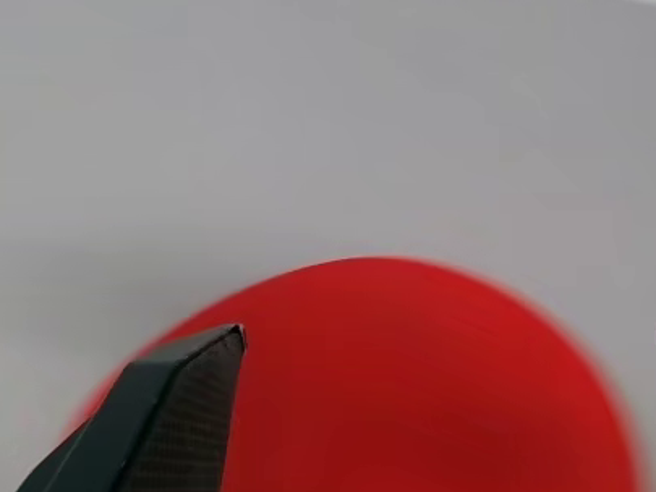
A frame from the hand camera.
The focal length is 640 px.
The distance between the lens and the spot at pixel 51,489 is 62 mm.
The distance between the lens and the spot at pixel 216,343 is 90 mm.
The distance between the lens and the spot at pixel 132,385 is 75 mm.
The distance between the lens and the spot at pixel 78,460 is 65 mm.
